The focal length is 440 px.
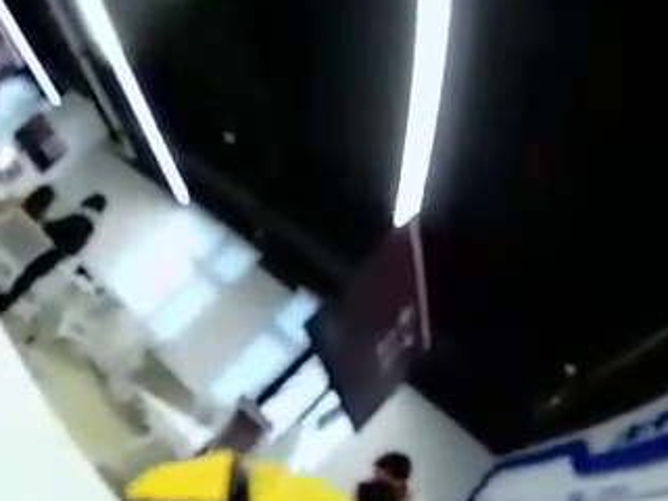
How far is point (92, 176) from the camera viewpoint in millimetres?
5060

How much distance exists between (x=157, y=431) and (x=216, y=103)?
2.71 meters

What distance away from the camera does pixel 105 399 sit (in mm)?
3666

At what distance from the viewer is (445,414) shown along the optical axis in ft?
13.77

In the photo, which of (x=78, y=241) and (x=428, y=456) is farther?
(x=428, y=456)

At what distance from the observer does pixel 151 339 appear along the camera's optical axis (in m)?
4.16

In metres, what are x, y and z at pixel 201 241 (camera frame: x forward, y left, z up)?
(4.891, 1.523, 0.108)

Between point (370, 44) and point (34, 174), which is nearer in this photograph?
point (370, 44)

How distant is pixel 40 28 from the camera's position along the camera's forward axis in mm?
4053

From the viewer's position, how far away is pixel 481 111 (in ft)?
6.87

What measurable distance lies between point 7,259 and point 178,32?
84.62 inches

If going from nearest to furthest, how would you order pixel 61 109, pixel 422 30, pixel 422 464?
pixel 422 30 → pixel 422 464 → pixel 61 109

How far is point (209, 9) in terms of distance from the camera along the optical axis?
2.60 meters

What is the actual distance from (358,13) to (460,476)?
4023 mm

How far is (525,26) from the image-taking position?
5.219ft

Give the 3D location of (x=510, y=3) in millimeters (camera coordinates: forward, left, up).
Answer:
(1550, -810, 1028)

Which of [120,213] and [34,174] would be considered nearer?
[34,174]

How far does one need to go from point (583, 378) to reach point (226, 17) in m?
3.64

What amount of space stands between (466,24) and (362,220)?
203.2 cm

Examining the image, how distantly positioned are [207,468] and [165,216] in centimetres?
528.5

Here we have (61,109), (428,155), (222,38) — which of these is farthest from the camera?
(61,109)

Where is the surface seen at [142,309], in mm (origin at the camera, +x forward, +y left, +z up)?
(4330, 2022, -646)

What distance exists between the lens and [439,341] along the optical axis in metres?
3.97
